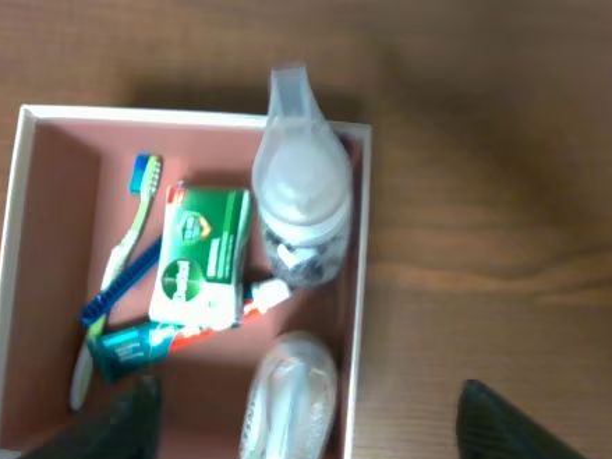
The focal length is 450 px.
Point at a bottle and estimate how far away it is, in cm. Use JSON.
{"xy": [303, 166], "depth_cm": 15.9}
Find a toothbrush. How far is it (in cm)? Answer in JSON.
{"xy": [148, 162], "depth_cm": 32.0}
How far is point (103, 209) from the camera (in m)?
0.327
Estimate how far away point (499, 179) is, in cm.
32.5
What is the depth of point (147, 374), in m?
0.317
